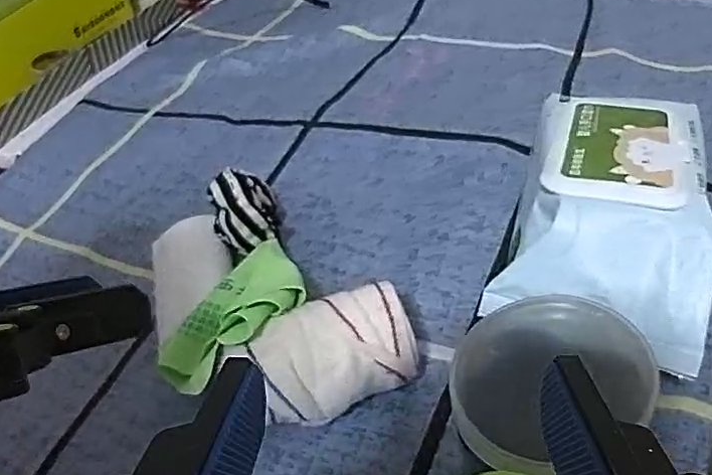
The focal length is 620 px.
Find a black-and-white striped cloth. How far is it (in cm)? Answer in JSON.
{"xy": [246, 204], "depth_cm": 31.7}
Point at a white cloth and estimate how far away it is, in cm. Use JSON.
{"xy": [336, 350], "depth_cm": 23.5}
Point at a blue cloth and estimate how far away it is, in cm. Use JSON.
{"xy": [391, 150], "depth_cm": 39.9}
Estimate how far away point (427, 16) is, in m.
0.568
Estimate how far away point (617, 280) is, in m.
0.228
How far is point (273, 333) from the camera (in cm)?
23.8
